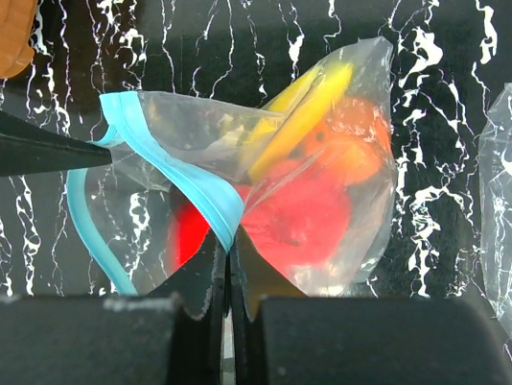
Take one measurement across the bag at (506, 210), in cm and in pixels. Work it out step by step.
Actual size ≈ 23.1 cm
Endpoints: (506, 84), (506, 331)
Size in pixels = 331 − 84 = 247 px
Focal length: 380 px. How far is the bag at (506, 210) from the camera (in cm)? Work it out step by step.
Distance from the camera = focal length × actual size / size in pixels = 380 × 23.1 / 247 = 35.5 cm
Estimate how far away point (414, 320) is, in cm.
3.3
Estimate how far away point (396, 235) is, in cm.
37.3
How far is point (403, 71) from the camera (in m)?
0.365
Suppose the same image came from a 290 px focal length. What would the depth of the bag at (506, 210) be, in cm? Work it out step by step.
Distance from the camera = focal length × actual size / size in pixels = 290 × 23.1 / 247 = 27.1 cm
